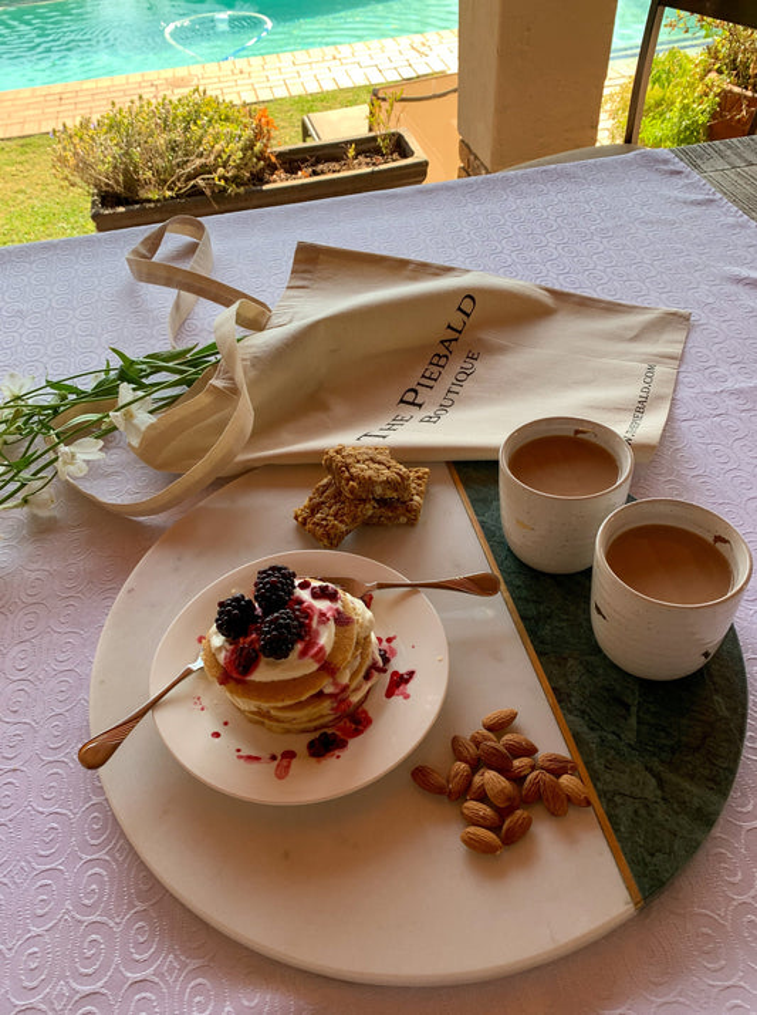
Prompt: Would a 4.8cm slot accommodate the white ceramic mug at (662, 582) widthwise? True or false?
Response: false

Prompt: Is the marble serving platter at (392, 818) more than 20cm in width? True or false?
Response: true

Prompt: So how far is the wooden planter box at (283, 189) from the white ceramic plate at (266, 749)? [cm] Number only.
Response: 159

